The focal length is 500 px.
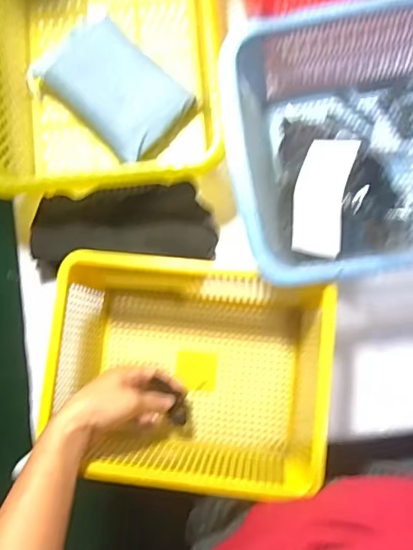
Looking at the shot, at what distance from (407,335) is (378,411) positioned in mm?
88

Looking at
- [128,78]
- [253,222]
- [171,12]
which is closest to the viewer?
[253,222]

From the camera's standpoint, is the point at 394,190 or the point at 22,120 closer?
the point at 394,190

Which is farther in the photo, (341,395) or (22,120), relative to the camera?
(22,120)

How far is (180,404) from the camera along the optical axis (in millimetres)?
514

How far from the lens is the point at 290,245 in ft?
1.745

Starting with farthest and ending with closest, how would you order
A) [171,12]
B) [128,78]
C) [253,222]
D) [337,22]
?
[171,12]
[128,78]
[337,22]
[253,222]

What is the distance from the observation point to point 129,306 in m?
0.568

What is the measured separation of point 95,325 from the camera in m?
0.567

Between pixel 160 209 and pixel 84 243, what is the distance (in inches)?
3.58

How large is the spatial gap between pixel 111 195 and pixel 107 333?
0.153m

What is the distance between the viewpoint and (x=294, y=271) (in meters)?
0.463

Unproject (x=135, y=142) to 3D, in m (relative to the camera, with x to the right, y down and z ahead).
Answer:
(-0.079, -0.146, 0.571)

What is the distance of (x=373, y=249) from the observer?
1.736 ft

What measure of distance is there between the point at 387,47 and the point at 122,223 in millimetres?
339

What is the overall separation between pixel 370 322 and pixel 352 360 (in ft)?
0.149

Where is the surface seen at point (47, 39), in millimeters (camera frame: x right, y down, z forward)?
(-197, -290, 643)

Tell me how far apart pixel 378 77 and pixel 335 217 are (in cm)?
20.6

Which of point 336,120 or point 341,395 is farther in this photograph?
point 336,120

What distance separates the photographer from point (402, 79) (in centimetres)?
57.7

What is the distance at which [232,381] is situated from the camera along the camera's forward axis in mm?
544

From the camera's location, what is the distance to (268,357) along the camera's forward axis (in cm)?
54.7

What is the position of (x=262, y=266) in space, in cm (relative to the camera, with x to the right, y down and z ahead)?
(5.1, -0.7, 46.3)
